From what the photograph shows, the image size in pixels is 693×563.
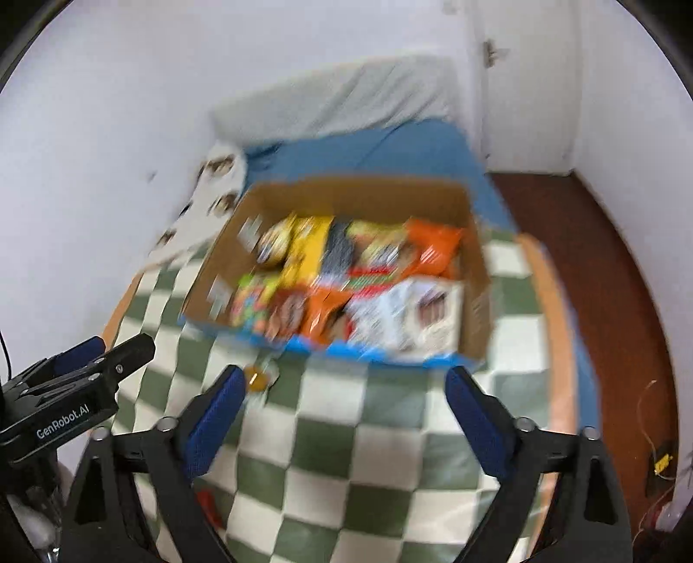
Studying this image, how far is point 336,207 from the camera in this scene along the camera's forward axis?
16.53 inches

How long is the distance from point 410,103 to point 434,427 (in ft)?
5.063

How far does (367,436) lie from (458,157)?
3.487ft

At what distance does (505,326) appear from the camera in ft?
1.061

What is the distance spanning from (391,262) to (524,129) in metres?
1.968

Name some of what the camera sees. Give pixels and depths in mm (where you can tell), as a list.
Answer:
- red packet (208,506)
- orange sweet (258,375): 323 mm
- white door (529,87)
- blue sheet (389,147): 1099 mm
- green-and-white checkered table (389,432): 292 mm
- cardboard box (476,298): 285 mm

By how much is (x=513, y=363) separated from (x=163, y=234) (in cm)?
131.9

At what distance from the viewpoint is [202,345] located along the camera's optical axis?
39.0cm

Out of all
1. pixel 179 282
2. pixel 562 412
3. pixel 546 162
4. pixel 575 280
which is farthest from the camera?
pixel 546 162

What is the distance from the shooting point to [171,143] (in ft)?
3.301

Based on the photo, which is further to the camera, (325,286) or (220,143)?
(220,143)

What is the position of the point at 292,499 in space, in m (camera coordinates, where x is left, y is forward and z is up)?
(0.075, 0.267, -0.275)

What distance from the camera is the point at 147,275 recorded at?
0.422 m

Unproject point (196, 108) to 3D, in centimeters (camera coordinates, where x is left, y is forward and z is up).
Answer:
(92.8, 114.0, 110.9)

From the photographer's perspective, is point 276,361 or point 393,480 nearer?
point 393,480

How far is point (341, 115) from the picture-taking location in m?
1.283

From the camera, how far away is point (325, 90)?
1.187 m

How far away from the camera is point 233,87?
1168mm
